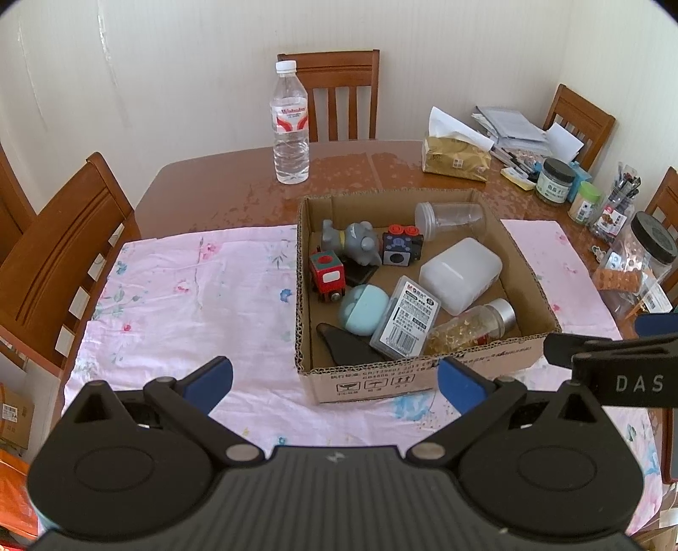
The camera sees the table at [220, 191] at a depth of 54 centimetres.
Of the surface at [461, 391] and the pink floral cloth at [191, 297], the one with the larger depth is the pink floral cloth at [191, 297].
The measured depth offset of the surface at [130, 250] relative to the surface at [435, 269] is 11 centimetres.
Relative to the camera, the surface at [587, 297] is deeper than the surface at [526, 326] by 6 centimetres.
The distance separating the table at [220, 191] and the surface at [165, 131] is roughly 94 centimetres.
